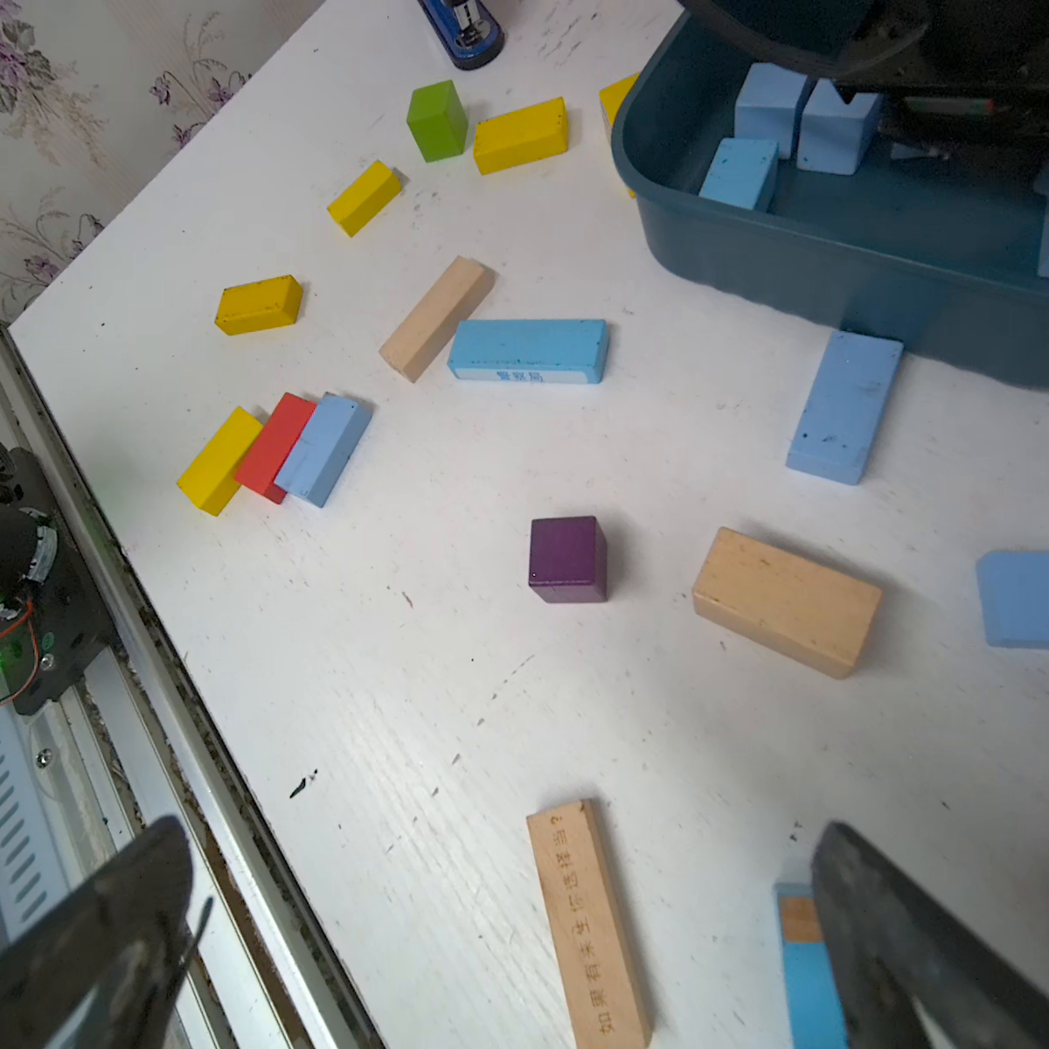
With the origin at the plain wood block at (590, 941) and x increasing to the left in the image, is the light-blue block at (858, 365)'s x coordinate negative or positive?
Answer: Negative
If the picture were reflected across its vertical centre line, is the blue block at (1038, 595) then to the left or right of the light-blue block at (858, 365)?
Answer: Left
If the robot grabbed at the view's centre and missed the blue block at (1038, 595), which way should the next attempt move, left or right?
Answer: Right
